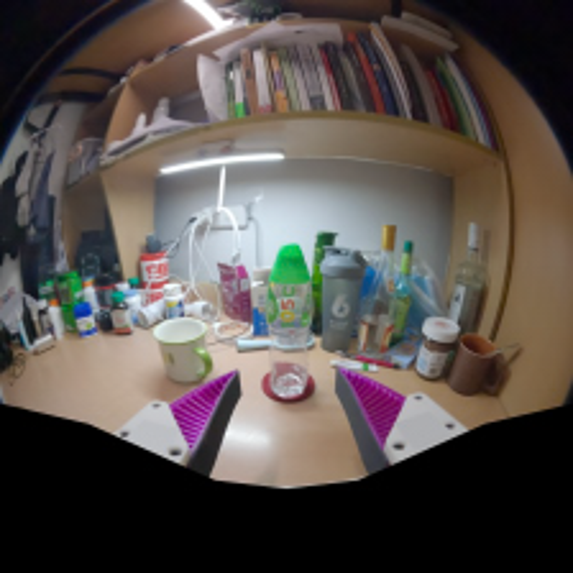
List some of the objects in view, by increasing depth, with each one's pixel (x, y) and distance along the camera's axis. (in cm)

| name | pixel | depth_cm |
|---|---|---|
| clear bottle with green cap | [290, 285] | 27.9 |
| white mug | [185, 356] | 32.0 |
| clear glass liquor bottle | [471, 277] | 35.0 |
| gray shaker bottle | [341, 269] | 40.8 |
| green glass bottle | [400, 303] | 44.4 |

